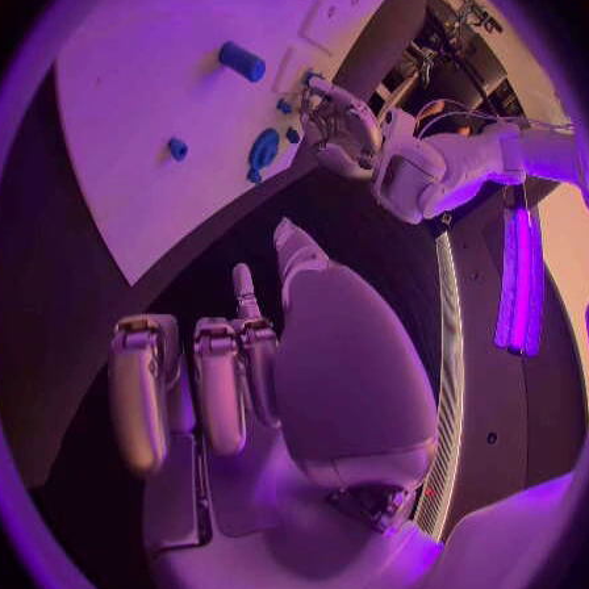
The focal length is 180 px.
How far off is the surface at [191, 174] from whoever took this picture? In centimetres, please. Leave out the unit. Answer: 15.8
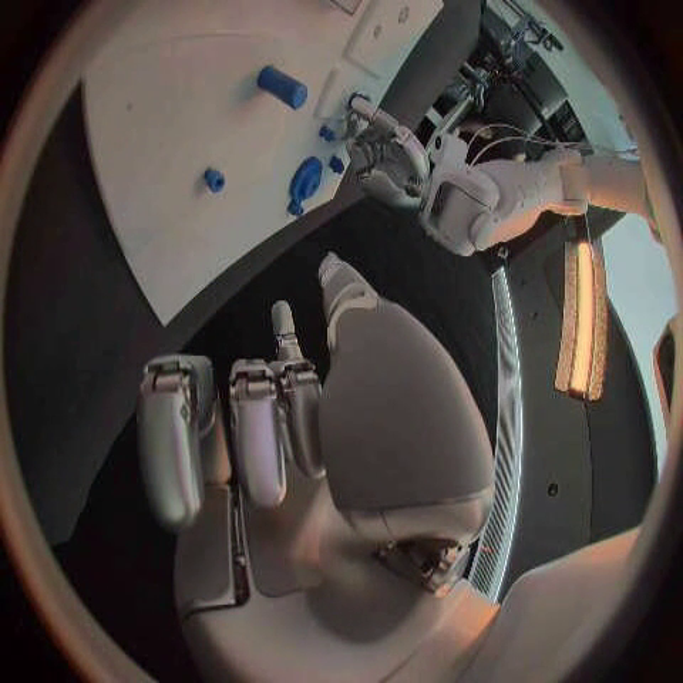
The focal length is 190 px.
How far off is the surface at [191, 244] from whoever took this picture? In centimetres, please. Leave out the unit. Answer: 14.5
